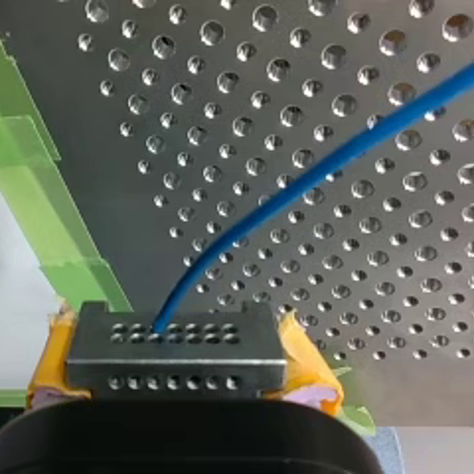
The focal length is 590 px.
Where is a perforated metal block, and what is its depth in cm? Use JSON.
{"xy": [216, 358], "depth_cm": 10.4}
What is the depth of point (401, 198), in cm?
24.9
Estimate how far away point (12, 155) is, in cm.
28.8
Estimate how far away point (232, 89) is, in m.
0.23
